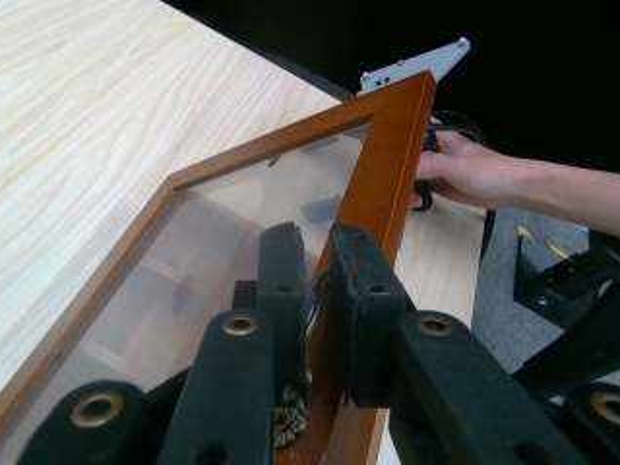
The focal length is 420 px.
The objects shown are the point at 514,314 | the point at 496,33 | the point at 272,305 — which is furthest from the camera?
the point at 514,314

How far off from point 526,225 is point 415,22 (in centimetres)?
135.7

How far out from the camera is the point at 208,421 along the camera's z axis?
0.05 m

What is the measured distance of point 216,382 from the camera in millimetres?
59

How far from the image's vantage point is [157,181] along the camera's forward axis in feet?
1.19

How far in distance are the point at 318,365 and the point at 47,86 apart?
40.6 cm

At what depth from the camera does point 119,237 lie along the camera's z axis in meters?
0.32

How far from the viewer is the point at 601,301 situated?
470 millimetres

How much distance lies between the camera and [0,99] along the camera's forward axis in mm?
343

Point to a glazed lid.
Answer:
(270, 194)

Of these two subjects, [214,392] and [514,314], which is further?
[514,314]

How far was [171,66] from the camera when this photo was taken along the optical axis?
0.45 metres

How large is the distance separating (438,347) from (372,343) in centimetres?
1.4

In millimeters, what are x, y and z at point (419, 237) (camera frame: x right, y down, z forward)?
(113, 5, 449)

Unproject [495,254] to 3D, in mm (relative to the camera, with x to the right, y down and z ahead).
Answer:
(652, 79, 1553)

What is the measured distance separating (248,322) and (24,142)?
1.176ft

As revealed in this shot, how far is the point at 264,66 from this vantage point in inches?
19.91

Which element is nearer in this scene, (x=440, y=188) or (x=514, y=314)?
(x=440, y=188)
